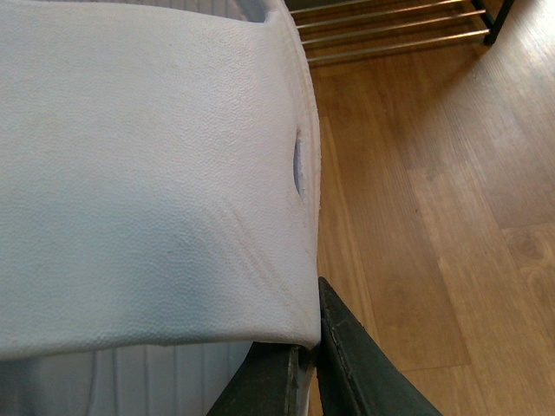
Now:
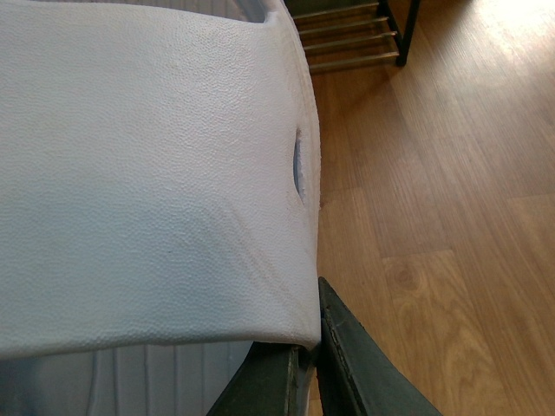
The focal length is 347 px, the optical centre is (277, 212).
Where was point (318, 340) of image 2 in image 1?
on the gripper
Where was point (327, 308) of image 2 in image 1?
on the gripper
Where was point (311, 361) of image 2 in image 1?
on the gripper
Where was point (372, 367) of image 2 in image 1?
on the gripper
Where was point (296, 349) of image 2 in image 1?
on the gripper
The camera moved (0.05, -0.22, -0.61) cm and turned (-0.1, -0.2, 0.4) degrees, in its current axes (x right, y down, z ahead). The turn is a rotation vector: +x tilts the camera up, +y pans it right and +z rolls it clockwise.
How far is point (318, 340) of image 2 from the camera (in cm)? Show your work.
In image 1: it moves with the camera, so can't triangulate
Estimated depth ≈ 7.3 cm
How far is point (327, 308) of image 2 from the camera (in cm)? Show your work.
In image 1: it moves with the camera, so can't triangulate
Estimated depth ≈ 7.8 cm
